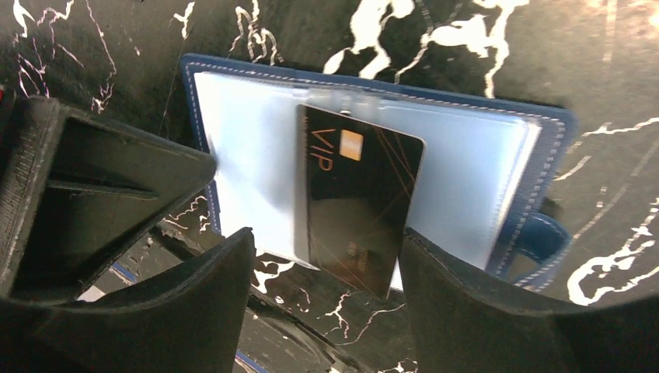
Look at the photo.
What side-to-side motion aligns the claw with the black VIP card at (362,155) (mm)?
My estimate is 15mm to the right.
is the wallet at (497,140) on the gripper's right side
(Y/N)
Y
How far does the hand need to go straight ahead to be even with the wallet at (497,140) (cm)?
0.9cm from the fingertips.
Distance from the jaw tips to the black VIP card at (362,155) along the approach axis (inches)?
It's 0.7in.
